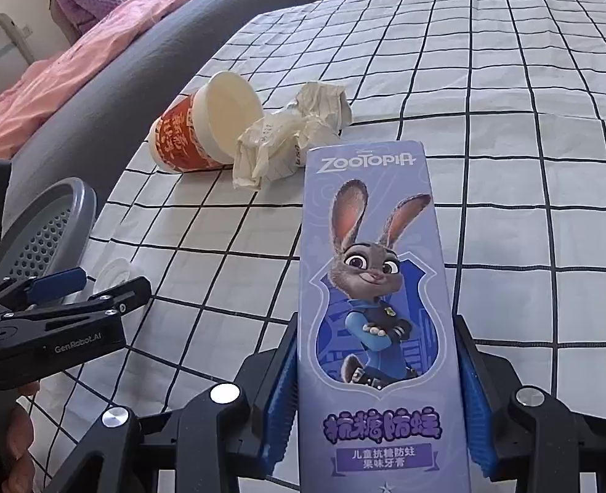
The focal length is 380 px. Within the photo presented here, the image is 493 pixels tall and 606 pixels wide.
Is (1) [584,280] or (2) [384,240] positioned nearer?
(2) [384,240]

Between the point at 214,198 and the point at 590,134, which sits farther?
the point at 214,198

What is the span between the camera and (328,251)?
11.1 cm

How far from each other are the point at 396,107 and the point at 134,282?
8.64 inches

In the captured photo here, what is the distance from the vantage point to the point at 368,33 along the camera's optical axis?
37.0 centimetres

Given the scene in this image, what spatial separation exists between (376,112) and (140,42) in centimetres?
68.0

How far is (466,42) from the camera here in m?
0.295

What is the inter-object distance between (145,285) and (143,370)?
5.7cm

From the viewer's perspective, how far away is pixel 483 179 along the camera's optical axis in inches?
7.69

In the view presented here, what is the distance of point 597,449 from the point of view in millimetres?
53

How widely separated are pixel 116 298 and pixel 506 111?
27.7 cm

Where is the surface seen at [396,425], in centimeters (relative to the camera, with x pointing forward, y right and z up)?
(8.4, 2.1, -4.4)

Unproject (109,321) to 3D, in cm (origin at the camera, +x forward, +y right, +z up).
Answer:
(17.3, -10.0, -3.8)

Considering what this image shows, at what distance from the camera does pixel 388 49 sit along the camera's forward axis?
32.8 cm

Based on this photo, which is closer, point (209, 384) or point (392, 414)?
point (392, 414)

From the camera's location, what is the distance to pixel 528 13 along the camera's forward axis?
300 mm

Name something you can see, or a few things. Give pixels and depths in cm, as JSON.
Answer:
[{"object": "purple Zootopia toothpaste box", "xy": [378, 346], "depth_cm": 9.5}, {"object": "cup", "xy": [199, 134], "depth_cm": 24.9}]

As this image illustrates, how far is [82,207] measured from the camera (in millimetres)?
329
